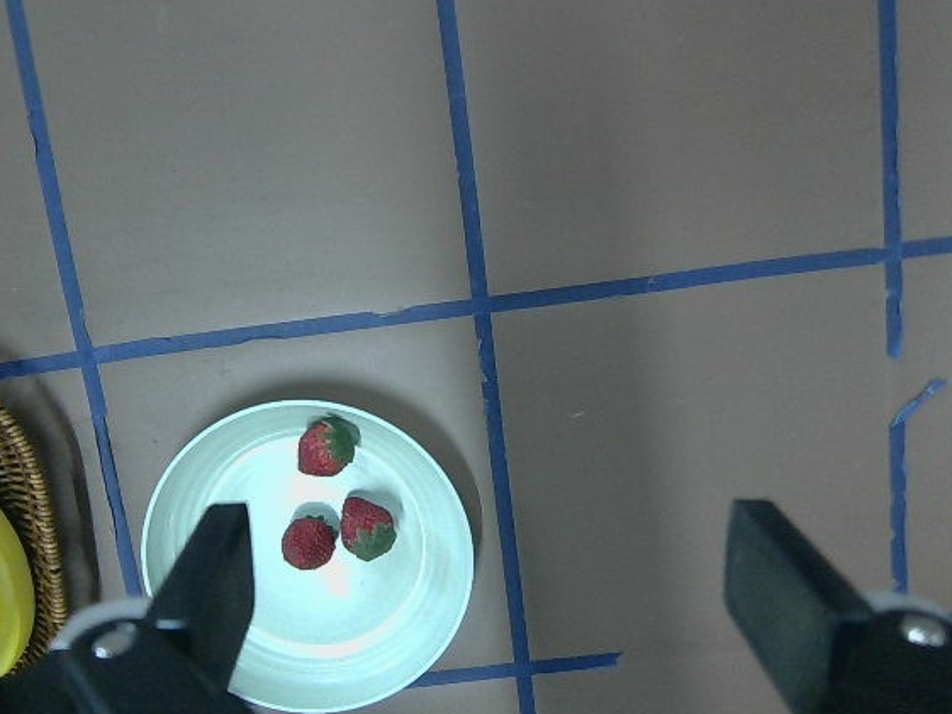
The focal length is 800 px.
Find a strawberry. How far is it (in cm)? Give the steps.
Pixel: (367, 523)
Edge pixels: (342, 518), (392, 543)
Size in pixels = √((392 − 342)² + (543 − 518)²) = 56 px
Real size ≈ 3.2 cm
Distance from the camera = focal length × real size ÷ size in pixels = 800 × 3.2 ÷ 56 = 45.7 cm
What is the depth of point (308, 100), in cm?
44.6
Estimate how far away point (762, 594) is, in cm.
12.9
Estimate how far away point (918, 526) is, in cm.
48.6
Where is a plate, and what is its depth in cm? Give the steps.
Pixel: (343, 633)
Edge pixels: (208, 428), (418, 676)
Size in pixels = √((418 − 208)² + (676 − 428)²) = 325 px
Real size ≈ 19.7 cm
Distance from the camera = focal length × real size ÷ size in pixels = 800 × 19.7 ÷ 325 = 48.5 cm
